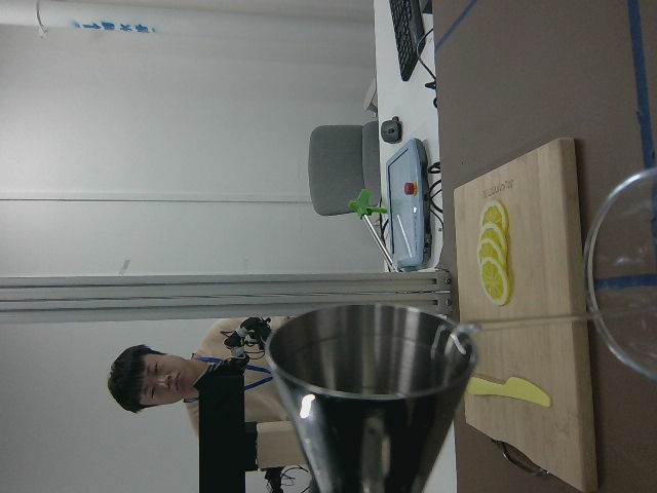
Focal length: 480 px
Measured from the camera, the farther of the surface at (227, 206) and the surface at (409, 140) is the surface at (227, 206).
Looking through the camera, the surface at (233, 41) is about 2.78 m away.
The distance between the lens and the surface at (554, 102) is 0.49 m.
